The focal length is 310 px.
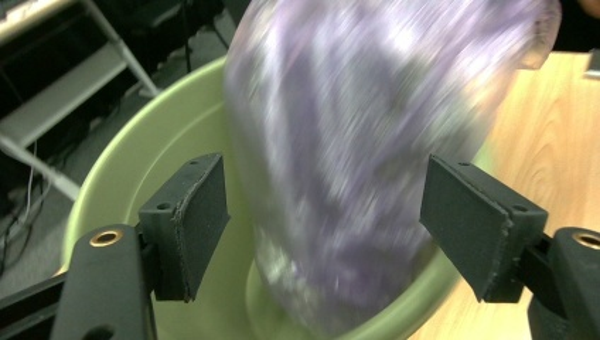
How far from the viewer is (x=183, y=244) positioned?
76 millimetres

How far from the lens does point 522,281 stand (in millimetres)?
65

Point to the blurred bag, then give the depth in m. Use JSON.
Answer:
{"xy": [368, 142], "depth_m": 0.105}

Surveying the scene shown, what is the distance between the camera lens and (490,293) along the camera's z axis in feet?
0.220

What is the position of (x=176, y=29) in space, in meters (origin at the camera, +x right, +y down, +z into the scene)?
(-0.851, -0.970, 2.100)

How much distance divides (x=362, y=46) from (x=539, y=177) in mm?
314

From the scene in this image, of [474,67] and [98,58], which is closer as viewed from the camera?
[474,67]

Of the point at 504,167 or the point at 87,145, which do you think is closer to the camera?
the point at 504,167

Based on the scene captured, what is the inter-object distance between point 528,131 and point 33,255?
71.51 inches

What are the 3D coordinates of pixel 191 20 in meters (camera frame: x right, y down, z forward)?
(-0.667, -0.922, 1.883)

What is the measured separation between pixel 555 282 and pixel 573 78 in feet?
1.527

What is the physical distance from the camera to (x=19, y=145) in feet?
4.823

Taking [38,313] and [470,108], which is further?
[470,108]

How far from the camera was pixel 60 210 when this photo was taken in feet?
4.955

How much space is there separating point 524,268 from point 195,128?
0.230 m

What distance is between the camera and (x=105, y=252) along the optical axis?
65mm

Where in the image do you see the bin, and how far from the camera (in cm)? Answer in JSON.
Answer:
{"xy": [133, 157], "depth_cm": 21.0}

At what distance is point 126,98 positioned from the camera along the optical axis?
2046 mm

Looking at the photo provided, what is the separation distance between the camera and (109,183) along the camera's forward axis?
192 millimetres
